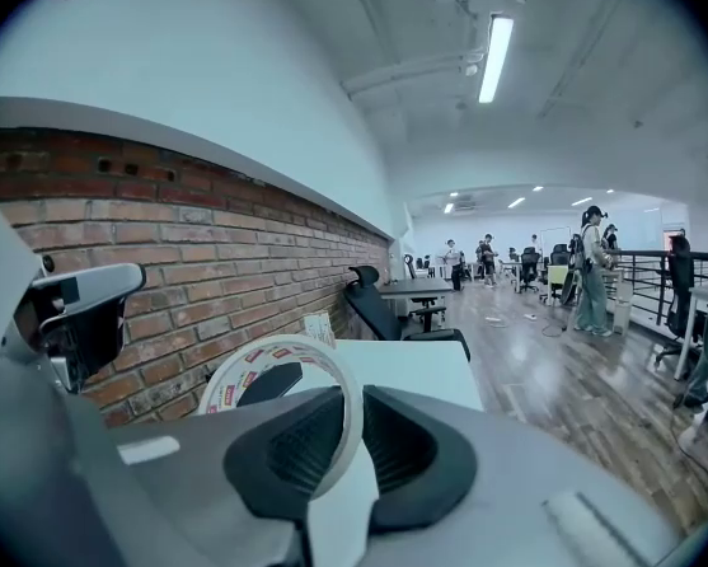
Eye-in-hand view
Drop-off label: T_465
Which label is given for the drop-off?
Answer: T_465
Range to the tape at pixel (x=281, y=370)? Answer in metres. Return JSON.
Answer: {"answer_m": 0.41}
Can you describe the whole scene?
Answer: In the foreground, a gripper with black fingers holds a roll of tape above a light-coloured surface. A brick wall runs along the left, with a dark office chair and desks beside it. On the right, people stand on a wood-look floor near a dark railing, under bright ceiling lights.
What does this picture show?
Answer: A gripper with black fingers holds a roll of tape in a large office with a brick wall, desks, chairs and several people.
